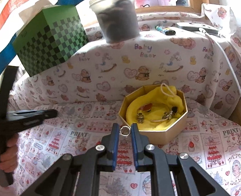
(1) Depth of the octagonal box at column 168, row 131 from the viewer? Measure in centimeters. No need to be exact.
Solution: 14 cm
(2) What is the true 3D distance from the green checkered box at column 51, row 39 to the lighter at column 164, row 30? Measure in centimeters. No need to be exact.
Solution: 23 cm
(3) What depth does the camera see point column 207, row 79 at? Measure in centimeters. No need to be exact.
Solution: 19 cm
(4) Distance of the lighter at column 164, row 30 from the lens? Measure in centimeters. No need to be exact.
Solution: 17 cm
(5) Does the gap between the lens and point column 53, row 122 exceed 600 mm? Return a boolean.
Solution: false
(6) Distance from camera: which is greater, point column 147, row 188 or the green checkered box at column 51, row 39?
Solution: the green checkered box at column 51, row 39
